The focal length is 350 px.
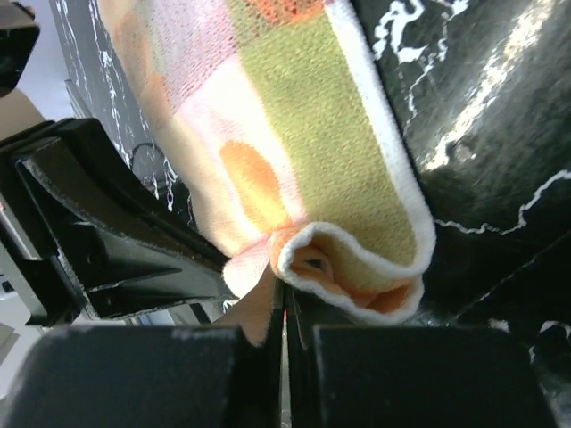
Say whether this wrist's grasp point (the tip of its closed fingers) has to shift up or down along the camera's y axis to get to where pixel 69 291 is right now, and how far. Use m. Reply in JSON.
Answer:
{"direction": "down", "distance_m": 0.019}

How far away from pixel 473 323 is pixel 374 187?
48 mm

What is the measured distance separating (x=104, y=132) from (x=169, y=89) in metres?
0.052

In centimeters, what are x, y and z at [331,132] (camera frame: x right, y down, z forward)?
(1.3, -2.6, 10.7)

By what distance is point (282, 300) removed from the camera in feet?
0.330

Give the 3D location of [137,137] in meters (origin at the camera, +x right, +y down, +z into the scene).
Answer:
(-0.143, -0.076, 0.328)

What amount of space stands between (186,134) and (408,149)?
109 millimetres

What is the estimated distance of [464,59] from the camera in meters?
0.077

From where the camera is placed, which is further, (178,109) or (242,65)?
(178,109)

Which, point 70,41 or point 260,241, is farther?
point 70,41

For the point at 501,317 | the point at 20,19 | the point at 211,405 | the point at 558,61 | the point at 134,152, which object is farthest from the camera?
the point at 134,152

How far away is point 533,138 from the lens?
7.2 centimetres

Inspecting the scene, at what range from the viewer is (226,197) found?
0.170m

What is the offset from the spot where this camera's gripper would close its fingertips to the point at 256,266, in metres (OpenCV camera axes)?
(-0.013, 0.003, 0.012)

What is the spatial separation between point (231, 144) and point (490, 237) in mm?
100

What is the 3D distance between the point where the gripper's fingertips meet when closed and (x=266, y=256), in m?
0.010

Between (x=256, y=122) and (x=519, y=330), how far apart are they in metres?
0.103

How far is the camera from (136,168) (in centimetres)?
37.5

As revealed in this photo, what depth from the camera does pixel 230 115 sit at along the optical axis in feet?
0.446

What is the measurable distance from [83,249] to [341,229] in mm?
136

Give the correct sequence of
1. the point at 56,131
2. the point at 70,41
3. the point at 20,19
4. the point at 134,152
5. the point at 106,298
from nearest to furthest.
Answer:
1. the point at 20,19
2. the point at 56,131
3. the point at 106,298
4. the point at 134,152
5. the point at 70,41

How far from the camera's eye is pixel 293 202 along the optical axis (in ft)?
0.423

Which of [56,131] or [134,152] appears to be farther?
[134,152]

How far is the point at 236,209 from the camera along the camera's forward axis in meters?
0.167

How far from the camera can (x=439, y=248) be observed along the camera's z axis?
10.0 centimetres

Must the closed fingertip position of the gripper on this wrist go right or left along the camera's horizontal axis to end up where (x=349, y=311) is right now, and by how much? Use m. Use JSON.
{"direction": "right", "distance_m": 0.020}

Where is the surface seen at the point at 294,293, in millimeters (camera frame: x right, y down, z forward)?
(2, 22, 102)
